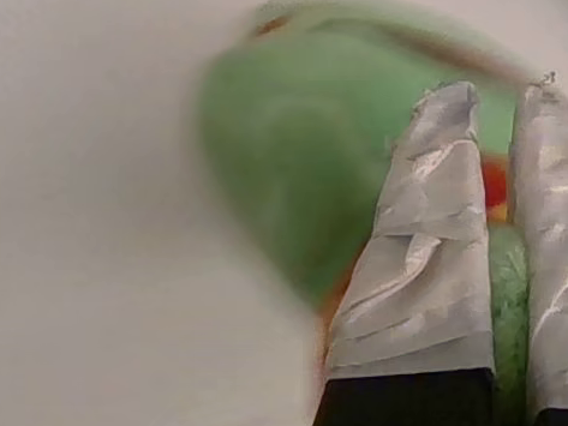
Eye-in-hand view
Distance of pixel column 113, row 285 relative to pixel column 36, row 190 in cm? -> 5.7 centimeters
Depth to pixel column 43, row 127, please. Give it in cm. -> 37.3 centimeters
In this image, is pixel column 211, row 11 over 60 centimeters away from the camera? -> no
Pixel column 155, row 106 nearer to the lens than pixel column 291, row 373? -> no
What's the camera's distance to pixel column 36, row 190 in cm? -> 35.8 centimeters
